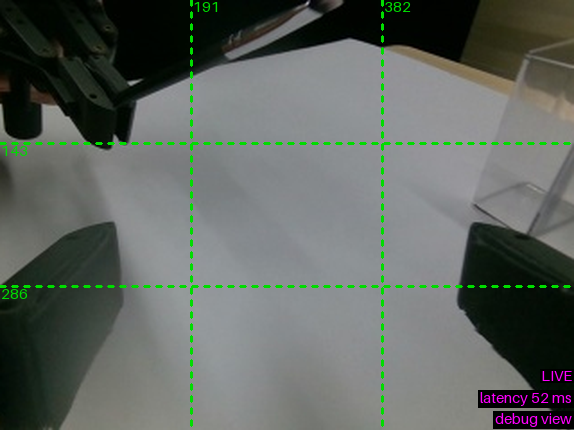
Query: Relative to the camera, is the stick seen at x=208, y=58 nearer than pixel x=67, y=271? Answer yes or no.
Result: no
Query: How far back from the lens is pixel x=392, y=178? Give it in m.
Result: 0.303
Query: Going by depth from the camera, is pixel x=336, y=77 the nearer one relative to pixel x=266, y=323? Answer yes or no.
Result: no
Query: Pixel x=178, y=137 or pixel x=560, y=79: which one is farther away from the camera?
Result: pixel x=178, y=137
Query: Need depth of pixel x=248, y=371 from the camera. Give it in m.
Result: 0.178
